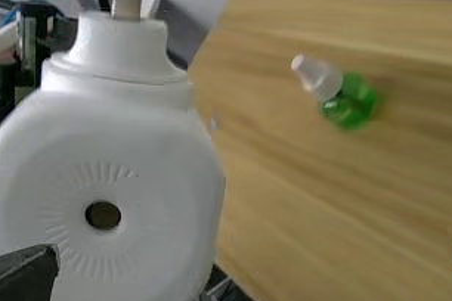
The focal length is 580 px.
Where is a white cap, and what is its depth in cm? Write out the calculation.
Pixel: (321, 78)
Opposite edges: (299, 56), (336, 93)
Size in pixels = √((336 - 299)² + (93 - 56)²) = 52 px
True size ≈ 4.3 cm
Depth = focal length · true size / size in pixels = 580 · 4.3 / 52 = 48.0 cm
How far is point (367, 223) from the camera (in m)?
0.471
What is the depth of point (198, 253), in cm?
15.7
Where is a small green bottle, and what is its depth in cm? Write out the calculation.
Pixel: (347, 98)
Opposite edges: (318, 100), (350, 72)
Size in pixels = √((350 - 318)² + (100 - 72)²) = 43 px
True size ≈ 3.7 cm
Depth = focal length · true size / size in pixels = 580 · 3.7 / 43 = 49.9 cm
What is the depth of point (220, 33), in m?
0.816
